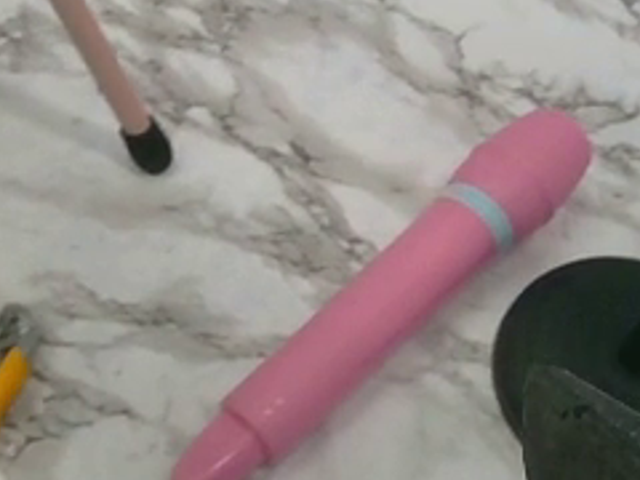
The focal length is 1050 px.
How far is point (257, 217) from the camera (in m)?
0.48
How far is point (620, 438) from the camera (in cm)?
11.1
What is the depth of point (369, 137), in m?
0.50
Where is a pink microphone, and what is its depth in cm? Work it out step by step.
Pixel: (393, 305)
Endpoints: (348, 283), (405, 339)
Apparent size = √((405 - 348)² + (339 - 283)²) = 80 px
True size ≈ 3.2 cm
Depth = focal length · true size / apparent size = 1050 · 3.2 / 80 = 42.0 cm
